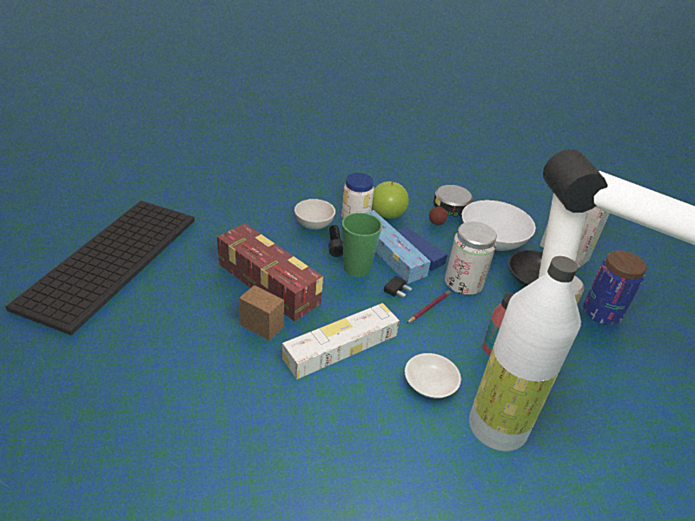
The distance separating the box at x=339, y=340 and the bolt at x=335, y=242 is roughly 27 centimetres.
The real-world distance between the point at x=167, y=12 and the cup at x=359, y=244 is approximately 168 centimetres.
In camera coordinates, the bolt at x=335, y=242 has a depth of 112 centimetres.
